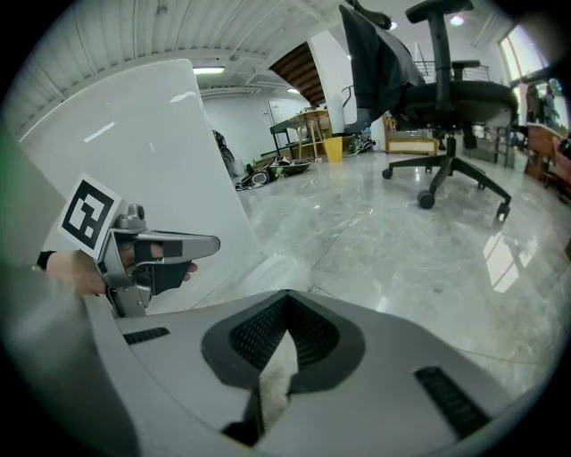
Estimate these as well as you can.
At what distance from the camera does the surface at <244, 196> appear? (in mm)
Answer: approximately 1094 millimetres
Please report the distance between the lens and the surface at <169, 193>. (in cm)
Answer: approximately 21.4 centimetres
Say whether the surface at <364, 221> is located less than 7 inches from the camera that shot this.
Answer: no
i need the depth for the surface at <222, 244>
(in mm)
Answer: approximately 319 millimetres
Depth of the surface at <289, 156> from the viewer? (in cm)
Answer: approximately 320.8 centimetres
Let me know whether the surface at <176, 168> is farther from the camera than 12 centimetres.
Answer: yes
